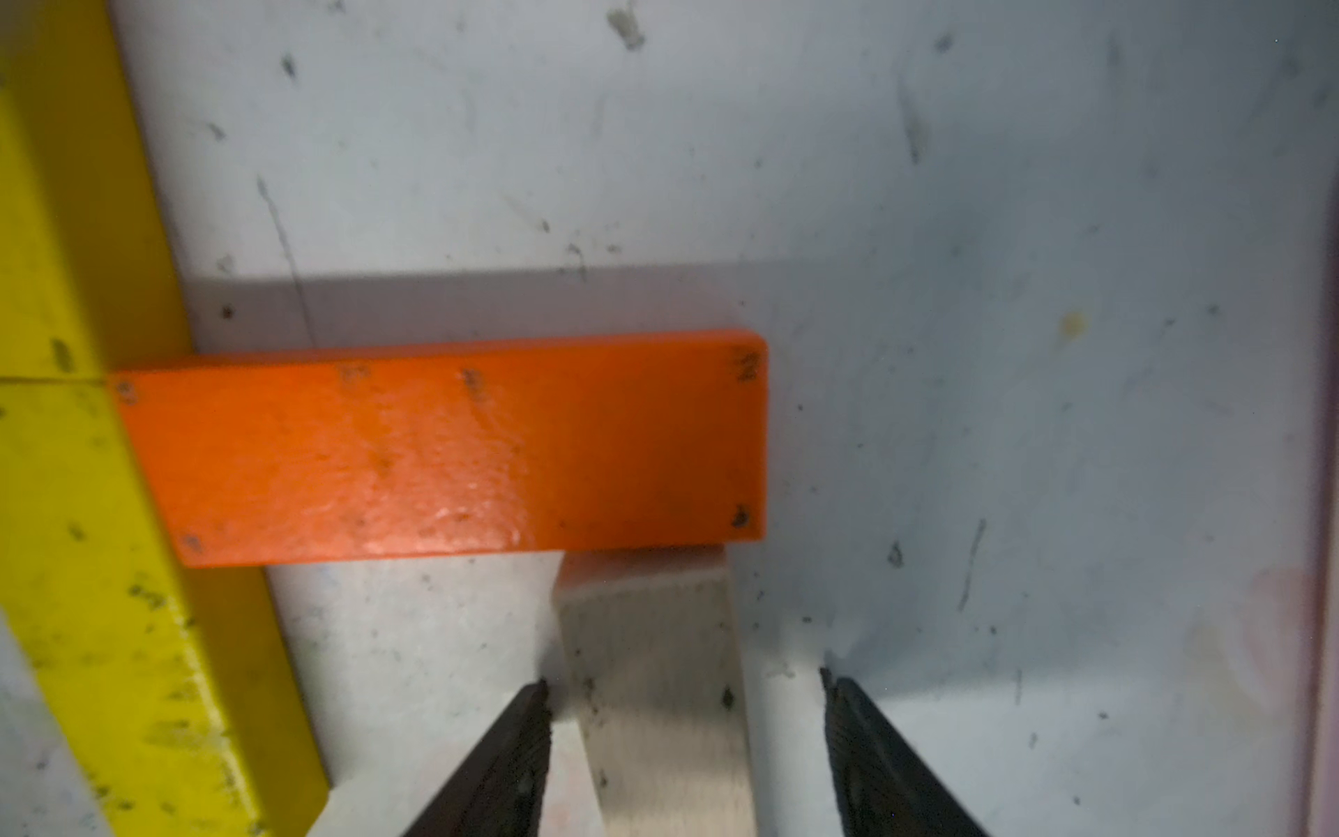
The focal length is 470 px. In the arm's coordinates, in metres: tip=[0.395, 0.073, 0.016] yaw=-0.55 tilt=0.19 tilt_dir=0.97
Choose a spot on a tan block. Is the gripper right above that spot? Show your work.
Tan block: pixel (653, 653)
Going straight down, the gripper lands at: (677, 701)
Offset right in the picture ≈ -0.004 m
Offset up in the picture ≈ 0.021 m
Picture right, in the arm's axes = (cos(yaw), sin(yaw)) = (cos(-0.55), sin(-0.55)) = (0.853, -0.523)
Picture up, in the arm's axes = (-sin(yaw), cos(yaw)) = (0.523, 0.853)
Move = offset right × picture right + offset up × picture up = -0.004 × (0.853, -0.523) + 0.021 × (0.523, 0.853) = (0.008, 0.020) m
New position = tip + move = (0.395, 0.073) + (0.008, 0.020) = (0.403, 0.093) m
Distance to move = √(0.008² + 0.020²) = 0.022 m
Lined up (within 0.02 m)? 0.022 ≥ 0.02, so no
